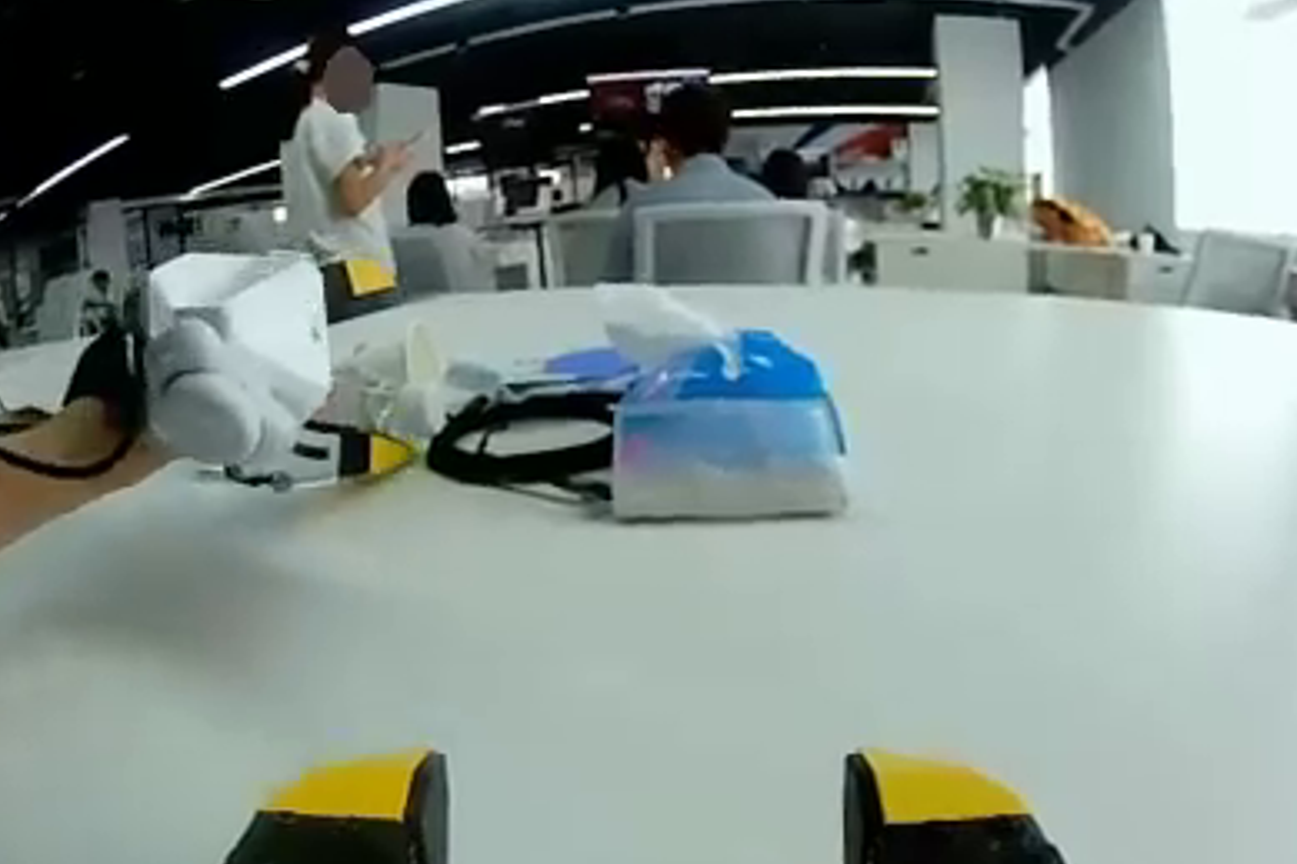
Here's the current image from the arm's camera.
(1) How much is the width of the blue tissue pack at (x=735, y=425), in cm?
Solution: Roughly 9.6 centimetres
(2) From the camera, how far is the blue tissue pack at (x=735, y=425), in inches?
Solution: Roughly 11.6 inches
